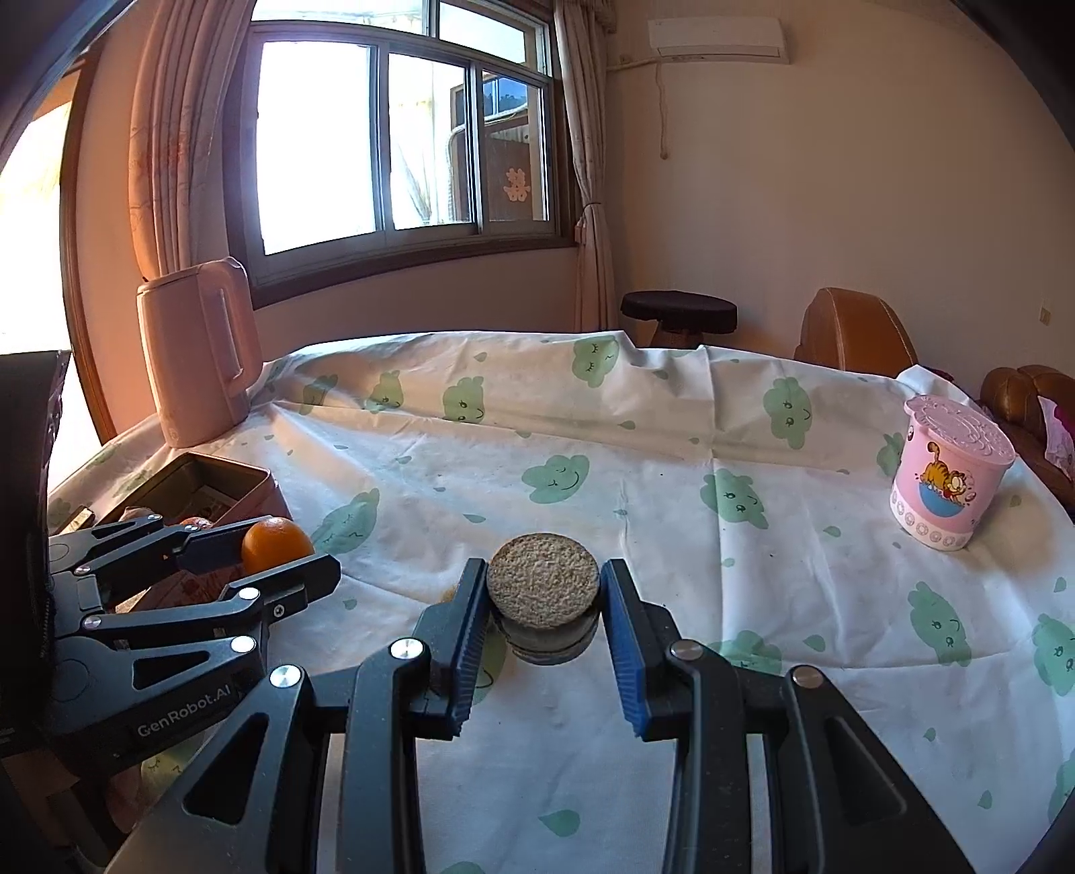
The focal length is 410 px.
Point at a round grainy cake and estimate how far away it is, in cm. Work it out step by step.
Pixel: (543, 577)
Edge pixels: (486, 581), (598, 581)
Span in pixels = 598 − 486 = 112 px
Physical span ≈ 3.0 cm
Distance from the camera = focal length × physical span / span in pixels = 410 × 3.0 / 112 = 11.0 cm
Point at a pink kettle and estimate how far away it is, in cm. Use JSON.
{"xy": [218, 335], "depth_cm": 36.4}
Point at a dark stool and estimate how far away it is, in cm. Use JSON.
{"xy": [684, 316], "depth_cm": 175.8}
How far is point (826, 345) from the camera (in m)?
1.053
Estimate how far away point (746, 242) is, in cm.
183.1
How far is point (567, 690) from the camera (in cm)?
15.3
